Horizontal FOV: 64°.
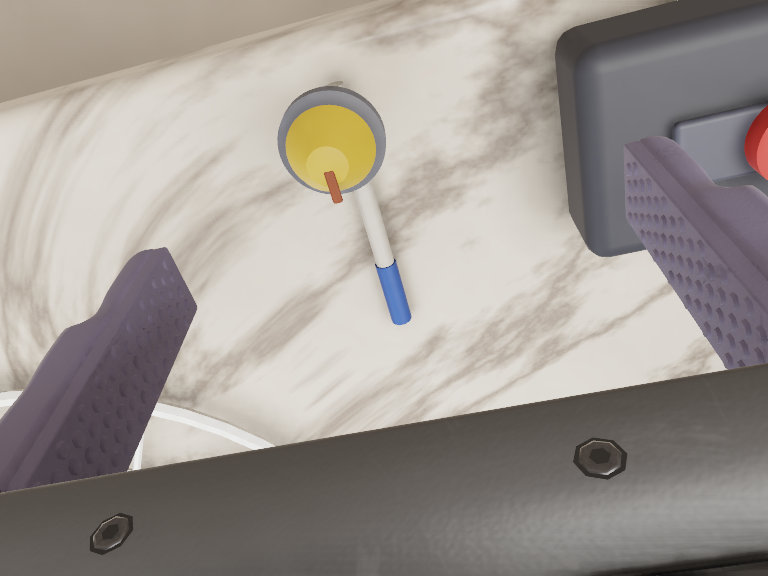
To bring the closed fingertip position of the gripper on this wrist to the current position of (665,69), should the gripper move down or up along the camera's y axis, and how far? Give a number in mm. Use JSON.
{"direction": "up", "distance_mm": 71}

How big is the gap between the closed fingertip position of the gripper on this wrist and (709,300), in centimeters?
7.3

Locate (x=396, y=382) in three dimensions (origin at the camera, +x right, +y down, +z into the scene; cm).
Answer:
(0.8, 6.1, 39.8)

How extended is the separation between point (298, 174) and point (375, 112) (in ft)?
0.128

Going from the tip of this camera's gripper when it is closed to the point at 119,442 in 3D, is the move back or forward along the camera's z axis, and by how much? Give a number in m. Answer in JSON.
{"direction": "back", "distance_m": 0.033}

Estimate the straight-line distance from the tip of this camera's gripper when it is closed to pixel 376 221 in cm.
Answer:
17.1

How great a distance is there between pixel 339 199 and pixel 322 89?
0.143ft

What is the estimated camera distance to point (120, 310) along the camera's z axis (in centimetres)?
13.2

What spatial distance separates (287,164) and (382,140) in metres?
0.041

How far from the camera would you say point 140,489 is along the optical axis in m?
0.069

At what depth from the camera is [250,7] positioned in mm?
975

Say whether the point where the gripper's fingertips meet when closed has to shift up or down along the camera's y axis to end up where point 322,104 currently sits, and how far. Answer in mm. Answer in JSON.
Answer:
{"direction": "up", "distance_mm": 57}

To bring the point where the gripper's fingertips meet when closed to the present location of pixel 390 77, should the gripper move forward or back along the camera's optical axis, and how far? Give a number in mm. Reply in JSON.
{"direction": "forward", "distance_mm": 138}

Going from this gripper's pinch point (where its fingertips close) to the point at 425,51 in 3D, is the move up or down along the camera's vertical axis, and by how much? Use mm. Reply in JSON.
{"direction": "up", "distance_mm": 95}

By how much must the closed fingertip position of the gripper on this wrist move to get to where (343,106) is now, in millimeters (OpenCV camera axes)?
(-18, -57, 88)

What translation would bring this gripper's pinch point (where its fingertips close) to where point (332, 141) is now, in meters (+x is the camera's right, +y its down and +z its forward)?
(-0.021, -0.041, 0.077)

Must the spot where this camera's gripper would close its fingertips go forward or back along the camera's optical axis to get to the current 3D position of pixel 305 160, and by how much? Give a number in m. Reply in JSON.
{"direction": "forward", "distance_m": 0.079}

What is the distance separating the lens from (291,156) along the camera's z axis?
0.788ft

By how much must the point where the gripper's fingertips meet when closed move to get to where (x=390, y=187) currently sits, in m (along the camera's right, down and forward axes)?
(0.001, -0.039, 0.169)

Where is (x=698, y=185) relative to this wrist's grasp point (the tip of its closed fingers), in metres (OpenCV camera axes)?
(0.057, -0.005, -0.036)
